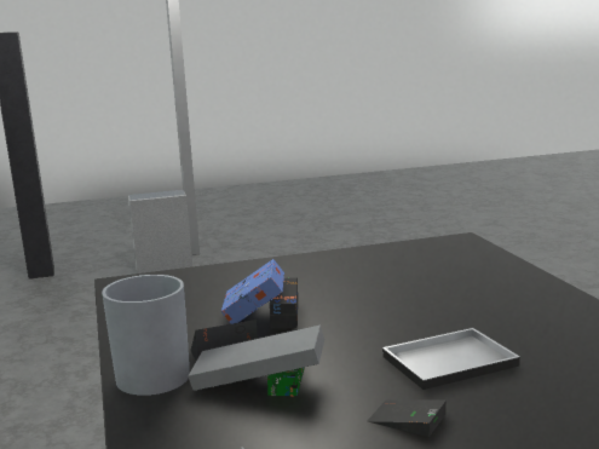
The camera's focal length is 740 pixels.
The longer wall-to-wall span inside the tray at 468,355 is 13.5 centimeters.
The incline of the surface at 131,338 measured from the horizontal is 89 deg.
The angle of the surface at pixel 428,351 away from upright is 88 deg.
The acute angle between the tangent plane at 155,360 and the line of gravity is 2 deg.
